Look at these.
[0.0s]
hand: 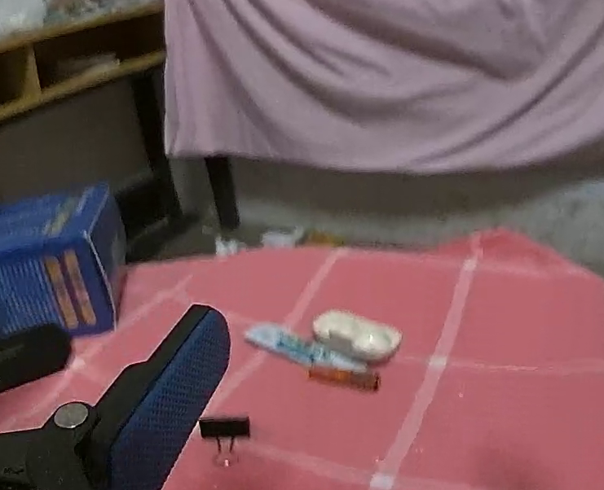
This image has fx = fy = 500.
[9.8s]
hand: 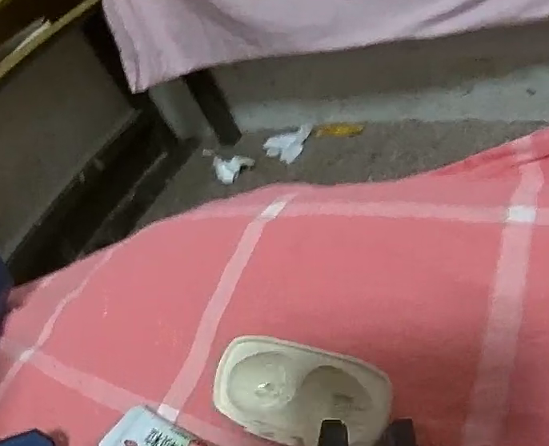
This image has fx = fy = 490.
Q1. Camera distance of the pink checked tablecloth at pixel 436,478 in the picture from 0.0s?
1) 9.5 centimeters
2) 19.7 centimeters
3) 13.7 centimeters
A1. 2

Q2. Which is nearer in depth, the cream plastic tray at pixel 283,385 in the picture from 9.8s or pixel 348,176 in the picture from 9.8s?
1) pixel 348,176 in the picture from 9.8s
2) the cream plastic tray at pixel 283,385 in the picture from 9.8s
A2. 2

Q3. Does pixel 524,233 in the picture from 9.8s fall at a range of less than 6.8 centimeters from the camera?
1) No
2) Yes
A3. 1

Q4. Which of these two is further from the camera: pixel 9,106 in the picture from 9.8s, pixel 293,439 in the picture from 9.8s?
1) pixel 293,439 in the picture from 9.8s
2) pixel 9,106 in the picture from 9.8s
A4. 2

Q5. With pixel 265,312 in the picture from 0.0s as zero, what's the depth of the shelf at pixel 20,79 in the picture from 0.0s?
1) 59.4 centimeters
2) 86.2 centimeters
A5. 1

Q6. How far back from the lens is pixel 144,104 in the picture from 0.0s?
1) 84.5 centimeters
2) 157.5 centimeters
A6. 2

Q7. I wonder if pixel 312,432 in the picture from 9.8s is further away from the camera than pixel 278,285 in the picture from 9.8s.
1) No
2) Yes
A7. 1

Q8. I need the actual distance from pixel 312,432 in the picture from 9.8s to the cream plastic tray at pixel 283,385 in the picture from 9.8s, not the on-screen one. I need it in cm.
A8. 1.6 centimeters

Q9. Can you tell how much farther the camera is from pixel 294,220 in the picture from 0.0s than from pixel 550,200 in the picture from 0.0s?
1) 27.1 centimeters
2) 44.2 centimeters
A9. 2

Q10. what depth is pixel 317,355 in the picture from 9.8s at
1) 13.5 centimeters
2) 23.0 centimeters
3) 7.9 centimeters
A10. 1

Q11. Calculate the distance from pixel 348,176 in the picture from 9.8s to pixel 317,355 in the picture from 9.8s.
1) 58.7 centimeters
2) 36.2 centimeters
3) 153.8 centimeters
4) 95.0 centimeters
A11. 4

